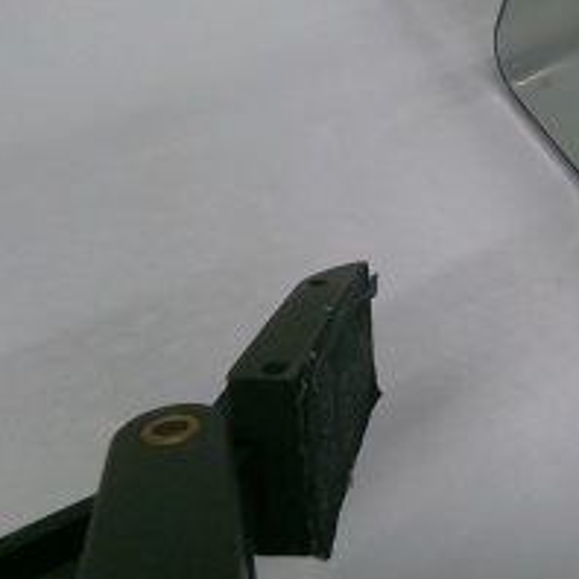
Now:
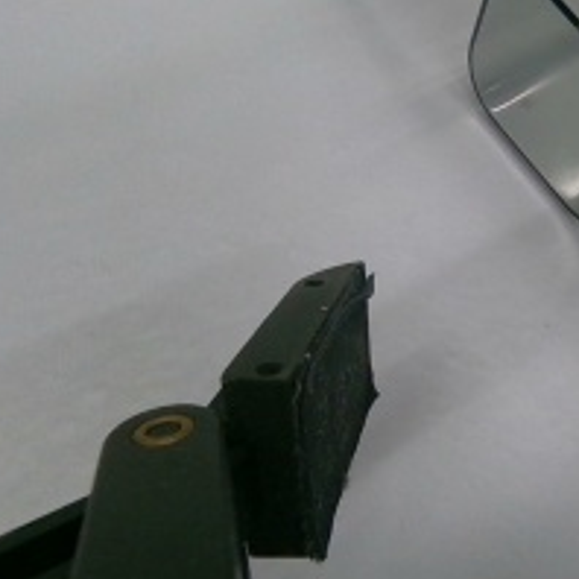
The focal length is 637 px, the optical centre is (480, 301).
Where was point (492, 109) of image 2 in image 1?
[513, 85]
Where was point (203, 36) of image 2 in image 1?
[252, 13]
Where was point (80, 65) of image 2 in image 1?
[143, 34]
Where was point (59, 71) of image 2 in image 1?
[125, 39]
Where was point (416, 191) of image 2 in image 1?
[443, 156]
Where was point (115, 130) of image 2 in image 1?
[173, 91]
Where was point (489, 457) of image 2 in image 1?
[505, 394]
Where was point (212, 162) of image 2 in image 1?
[258, 122]
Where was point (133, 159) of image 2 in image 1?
[188, 117]
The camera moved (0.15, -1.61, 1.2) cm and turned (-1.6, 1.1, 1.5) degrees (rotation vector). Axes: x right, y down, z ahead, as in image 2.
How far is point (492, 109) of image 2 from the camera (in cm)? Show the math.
In image 1: (513, 85)
Lens distortion: small
With the camera's turn undone = (513, 85) rotated by (1.6, -1.1, -1.5) degrees = (495, 64)
Parallax in y = 64 - 109 = -45 px
Pixels from centre = 64 - 301 = -237 px
Depth = (focal length * move down - pixels from centre * move ahead) / parallax = (637 * (-1.61) - (-237) * 1.2) / (-45) = (-1025.57 - (-284.4)) / (-45) = -741.17 / (-45) = 16.5 cm
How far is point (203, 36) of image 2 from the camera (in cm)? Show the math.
In image 1: (252, 13)
Lens distortion: small
With the camera's turn undone = (252, 13) rotated by (1.6, -1.1, -1.5) degrees = (227, -5)
Parallax in y = -5 - 36 = -41 px
Pixels from centre = -5 - 301 = -306 px
Depth = (focal length * move down - pixels from centre * move ahead) / parallax = (637 * (-1.61) - (-306) * 1.2) / (-41) = (-1025.57 - (-367.2)) / (-41) = -658.37 / (-41) = 16.1 cm
